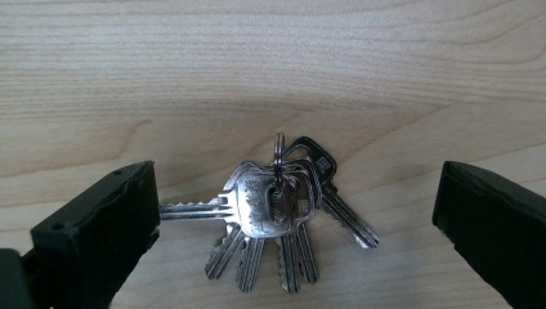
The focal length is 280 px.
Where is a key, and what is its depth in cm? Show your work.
Position in the image: (366, 238)
Edge pixels: (295, 140), (375, 246)
Size in the image = sqrt((375 - 295)**2 + (246 - 140)**2) = 133 px
Real size ~ 5.2 cm
Depth = focal length * real size / size in the image = 280 * 5.2 / 133 = 10.9 cm
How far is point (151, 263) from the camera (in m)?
0.11
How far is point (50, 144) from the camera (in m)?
0.10
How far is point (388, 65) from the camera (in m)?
0.10
